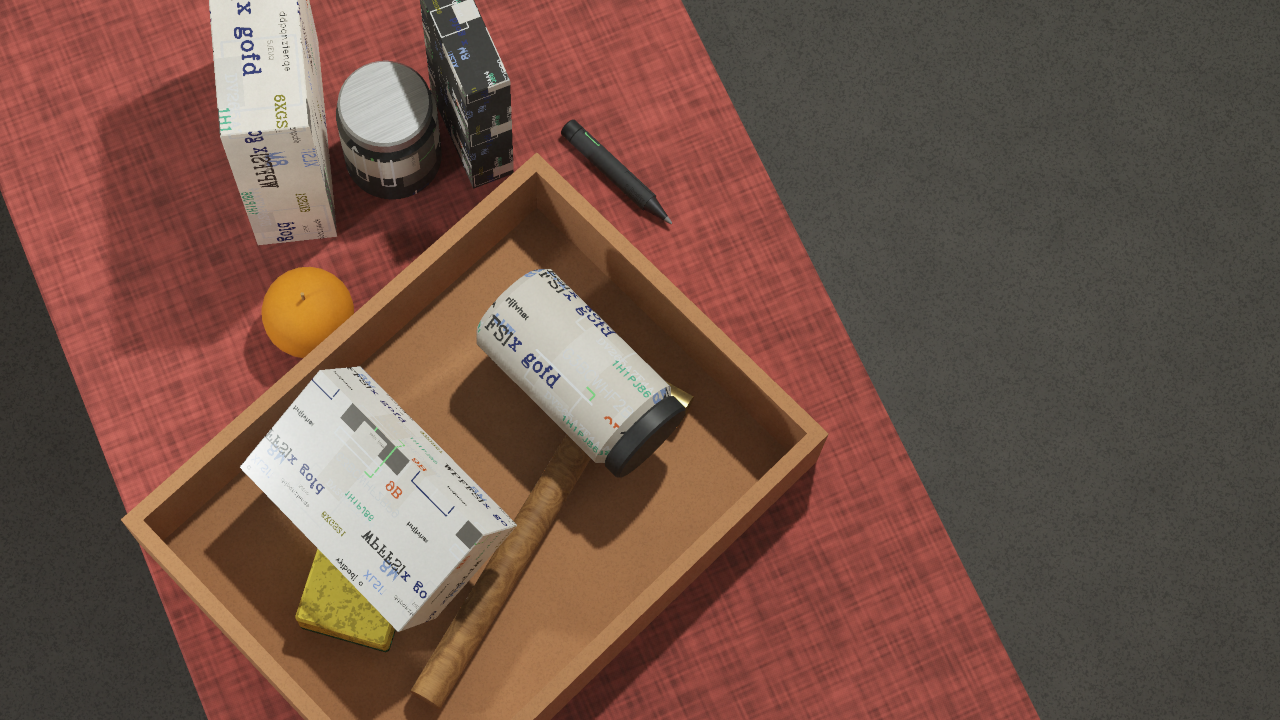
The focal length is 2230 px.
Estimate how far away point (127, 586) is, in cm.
222.4
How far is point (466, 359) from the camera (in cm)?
167.3
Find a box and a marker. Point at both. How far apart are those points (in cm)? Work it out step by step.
Box: pixel (377, 496), depth ≈ 152.7 cm
Marker: pixel (613, 169), depth ≈ 171.1 cm
Gap across the image ≈ 28.7 cm
Depth gap = 171.1 - 152.7 = 18.4 cm
Distance = √(gap across the image² + depth gap²) = √(28.7² + 18.4²) = 34.1 cm
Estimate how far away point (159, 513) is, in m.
1.569
